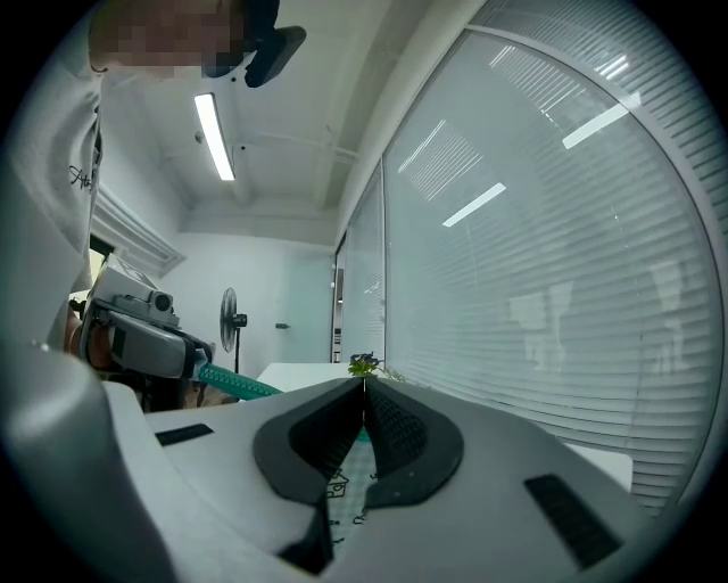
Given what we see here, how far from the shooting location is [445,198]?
56.0 centimetres

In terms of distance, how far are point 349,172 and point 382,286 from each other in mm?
2348

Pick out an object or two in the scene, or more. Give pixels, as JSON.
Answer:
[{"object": "teal pouch", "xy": [241, 386]}]

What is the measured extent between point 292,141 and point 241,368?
334.7 centimetres

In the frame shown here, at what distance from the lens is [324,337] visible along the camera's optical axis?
2.63 metres

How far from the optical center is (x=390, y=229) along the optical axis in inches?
38.47

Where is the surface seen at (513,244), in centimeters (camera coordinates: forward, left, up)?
(33.1, -35.5, 11.5)

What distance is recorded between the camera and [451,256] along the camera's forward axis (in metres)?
0.54

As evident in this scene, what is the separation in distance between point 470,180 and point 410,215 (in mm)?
364

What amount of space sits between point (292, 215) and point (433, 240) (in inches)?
119.57

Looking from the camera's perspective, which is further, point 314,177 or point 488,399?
point 314,177

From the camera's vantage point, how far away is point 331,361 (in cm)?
259.1

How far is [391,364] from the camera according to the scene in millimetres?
828

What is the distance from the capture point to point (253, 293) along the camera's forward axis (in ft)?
7.88

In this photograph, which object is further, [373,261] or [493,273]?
[373,261]

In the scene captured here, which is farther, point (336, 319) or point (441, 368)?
point (336, 319)

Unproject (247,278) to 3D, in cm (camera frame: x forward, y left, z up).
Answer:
(241.5, 188.0, 21.6)

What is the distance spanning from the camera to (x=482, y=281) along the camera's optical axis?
418 millimetres
